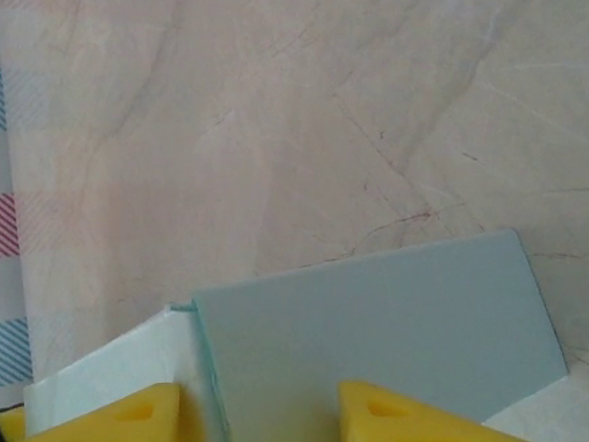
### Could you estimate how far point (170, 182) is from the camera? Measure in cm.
30.7 cm

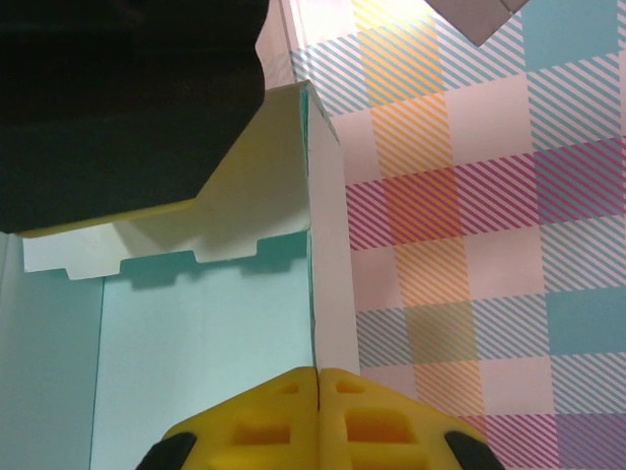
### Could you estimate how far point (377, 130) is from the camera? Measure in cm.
48.9 cm

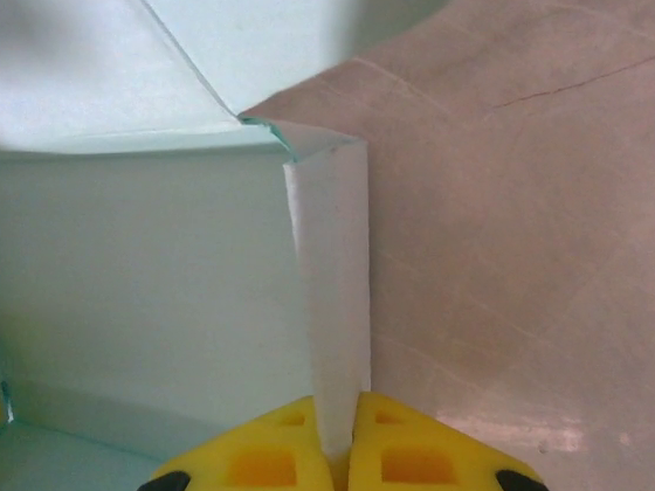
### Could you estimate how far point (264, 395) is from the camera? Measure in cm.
12.5 cm

